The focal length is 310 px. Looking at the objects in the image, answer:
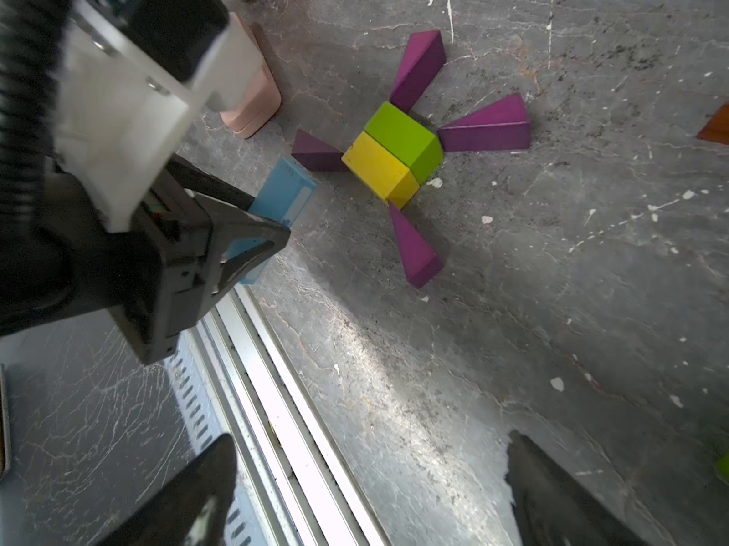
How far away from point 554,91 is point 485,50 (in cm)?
7.0

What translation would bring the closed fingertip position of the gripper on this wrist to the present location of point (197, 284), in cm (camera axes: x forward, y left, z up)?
(5.4, 8.3, 4.6)

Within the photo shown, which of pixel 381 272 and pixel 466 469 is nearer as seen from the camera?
pixel 466 469

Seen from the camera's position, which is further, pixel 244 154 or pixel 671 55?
pixel 244 154

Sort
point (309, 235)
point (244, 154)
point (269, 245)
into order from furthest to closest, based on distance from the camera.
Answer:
point (244, 154) → point (309, 235) → point (269, 245)

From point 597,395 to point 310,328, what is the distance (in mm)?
211

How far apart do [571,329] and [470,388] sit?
0.07 m

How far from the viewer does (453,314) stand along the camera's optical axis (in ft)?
0.72

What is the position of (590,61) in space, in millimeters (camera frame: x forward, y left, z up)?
(214, -163, 143)

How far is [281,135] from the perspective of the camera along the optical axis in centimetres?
34.6

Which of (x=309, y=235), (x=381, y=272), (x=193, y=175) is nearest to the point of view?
(x=193, y=175)

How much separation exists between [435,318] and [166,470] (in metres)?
0.30

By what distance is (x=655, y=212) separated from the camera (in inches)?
7.06

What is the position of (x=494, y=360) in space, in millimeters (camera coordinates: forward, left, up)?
(202, -88, -55)

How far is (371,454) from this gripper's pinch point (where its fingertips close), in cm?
15.2

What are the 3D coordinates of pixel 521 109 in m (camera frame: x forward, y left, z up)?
(0.199, -0.105, 0.102)

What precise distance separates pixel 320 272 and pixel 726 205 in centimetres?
27.3

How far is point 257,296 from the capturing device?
30.9 cm

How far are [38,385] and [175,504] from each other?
0.58 meters

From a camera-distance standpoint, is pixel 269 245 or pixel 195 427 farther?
pixel 195 427

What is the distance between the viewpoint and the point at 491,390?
200 mm

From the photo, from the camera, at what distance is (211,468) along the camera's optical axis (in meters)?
0.08

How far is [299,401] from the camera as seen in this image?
0.26m

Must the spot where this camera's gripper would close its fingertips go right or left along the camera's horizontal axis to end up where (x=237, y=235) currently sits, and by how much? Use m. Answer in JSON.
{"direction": "left", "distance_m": 0.071}

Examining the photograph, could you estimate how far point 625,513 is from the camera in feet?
0.52

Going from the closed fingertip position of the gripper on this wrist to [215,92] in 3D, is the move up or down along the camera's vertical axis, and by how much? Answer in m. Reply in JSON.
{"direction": "up", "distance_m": 0.117}

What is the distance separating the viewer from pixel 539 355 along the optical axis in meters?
0.19
